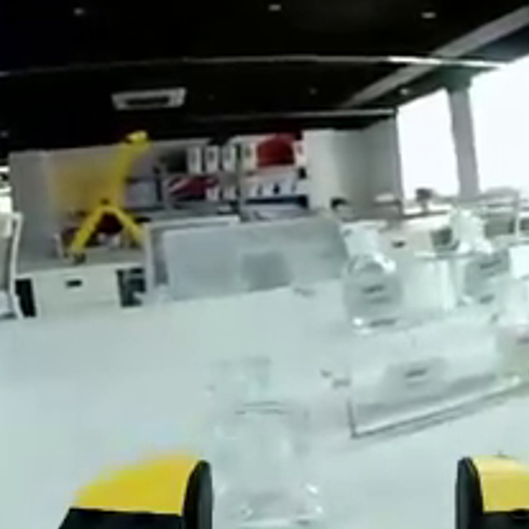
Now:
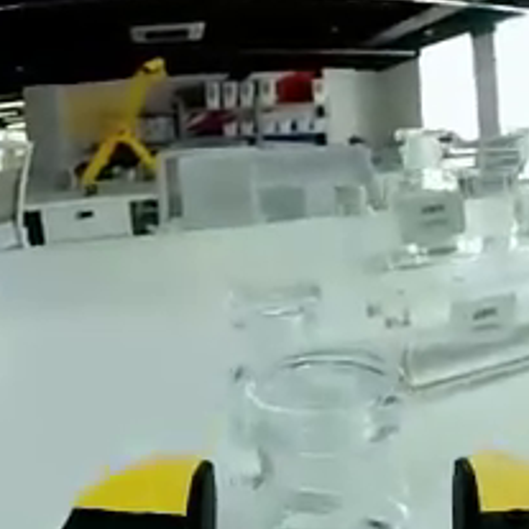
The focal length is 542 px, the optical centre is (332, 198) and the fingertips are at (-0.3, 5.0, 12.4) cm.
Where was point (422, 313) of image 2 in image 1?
[363, 374]
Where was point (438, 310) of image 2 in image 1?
[375, 372]
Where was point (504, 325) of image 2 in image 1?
[436, 381]
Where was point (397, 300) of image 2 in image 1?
[343, 364]
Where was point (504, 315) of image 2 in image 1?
[434, 374]
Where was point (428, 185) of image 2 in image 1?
[370, 267]
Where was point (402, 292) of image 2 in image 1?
[347, 358]
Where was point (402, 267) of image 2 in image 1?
[351, 335]
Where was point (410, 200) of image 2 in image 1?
[352, 283]
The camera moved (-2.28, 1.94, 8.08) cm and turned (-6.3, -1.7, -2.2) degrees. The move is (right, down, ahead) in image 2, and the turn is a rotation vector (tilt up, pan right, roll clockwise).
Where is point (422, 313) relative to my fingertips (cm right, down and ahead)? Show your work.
Same point in image 1: (363, 374)
Lens distortion: small
With the camera's turn undone = (363, 374) rotated by (6.3, 1.7, 2.2) degrees = (373, 312)
Shift in x = 373 - 422 = -49 px
Pixels from centre = 373 - 332 = 41 px
Depth = (focal length * move right - pixels from centre * move ahead) / shift = (542 * (-2.28) - 41 * 8.08) / (-49) = (-1235.76 - 331.28) / (-49) = -1567.04 / (-49) = 32.0 cm
Right of the camera: about 5.5 cm
Down from the camera: about 6.9 cm
Offset = (right, down, depth) - fingertips = (5.5, 6.9, 32.0) - (-0.3, 5.0, 12.4) = (5.8, 1.9, 19.6) cm
Is that point where the fingertips would close? no
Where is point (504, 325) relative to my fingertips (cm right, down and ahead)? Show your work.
Same point in image 1: (436, 381)
Lens distortion: too large to triangulate
Depth: about 32.4 cm
Right of the camera: about 10.9 cm
Down from the camera: about 8.1 cm
Offset = (right, down, depth) - fingertips = (10.9, 8.1, 32.4) - (-0.3, 5.0, 12.4) = (11.2, 3.1, 20.0) cm
Is that point where the fingertips would close? no
